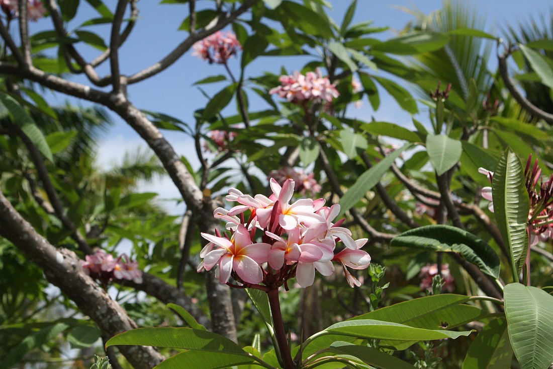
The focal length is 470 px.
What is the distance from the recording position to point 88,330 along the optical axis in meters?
1.11

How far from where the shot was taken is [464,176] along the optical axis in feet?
7.78

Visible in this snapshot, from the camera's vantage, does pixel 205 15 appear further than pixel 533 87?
No

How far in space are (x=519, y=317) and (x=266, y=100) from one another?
4.89 feet

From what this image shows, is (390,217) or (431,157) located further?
(390,217)

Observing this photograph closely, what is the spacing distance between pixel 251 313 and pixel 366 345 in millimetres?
2703

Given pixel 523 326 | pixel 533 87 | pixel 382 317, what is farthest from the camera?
pixel 533 87

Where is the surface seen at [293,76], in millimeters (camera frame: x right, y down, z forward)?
(64, -395, 1712)

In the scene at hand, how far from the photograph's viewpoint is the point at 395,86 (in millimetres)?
1740

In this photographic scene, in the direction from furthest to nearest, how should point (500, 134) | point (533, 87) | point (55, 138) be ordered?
point (533, 87) → point (55, 138) → point (500, 134)

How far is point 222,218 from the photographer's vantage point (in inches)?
23.1

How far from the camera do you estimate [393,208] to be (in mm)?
1360

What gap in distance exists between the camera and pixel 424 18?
5488 mm

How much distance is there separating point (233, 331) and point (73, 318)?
55 centimetres

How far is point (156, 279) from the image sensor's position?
145 cm

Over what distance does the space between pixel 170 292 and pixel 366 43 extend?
1105mm

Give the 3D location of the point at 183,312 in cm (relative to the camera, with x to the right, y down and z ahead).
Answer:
(-15, 21, 76)

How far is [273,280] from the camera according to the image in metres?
0.56

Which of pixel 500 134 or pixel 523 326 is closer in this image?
pixel 523 326

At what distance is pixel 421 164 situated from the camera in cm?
159

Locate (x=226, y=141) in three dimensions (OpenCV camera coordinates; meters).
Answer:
(-0.22, -0.19, 2.06)

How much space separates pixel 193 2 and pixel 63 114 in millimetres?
9913

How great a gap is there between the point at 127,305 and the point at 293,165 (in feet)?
2.84
